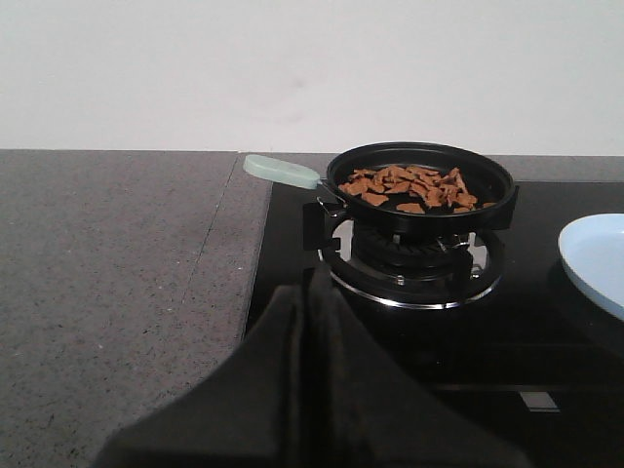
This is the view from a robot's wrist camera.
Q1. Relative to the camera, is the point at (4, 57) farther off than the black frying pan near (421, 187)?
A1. yes

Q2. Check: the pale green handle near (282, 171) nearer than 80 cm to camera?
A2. yes

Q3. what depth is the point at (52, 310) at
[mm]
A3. 402 mm

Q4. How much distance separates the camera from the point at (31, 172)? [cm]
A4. 64.2 cm

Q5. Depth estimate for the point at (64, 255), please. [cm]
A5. 47.1 cm

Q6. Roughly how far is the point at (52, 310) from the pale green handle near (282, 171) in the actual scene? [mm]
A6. 225 mm

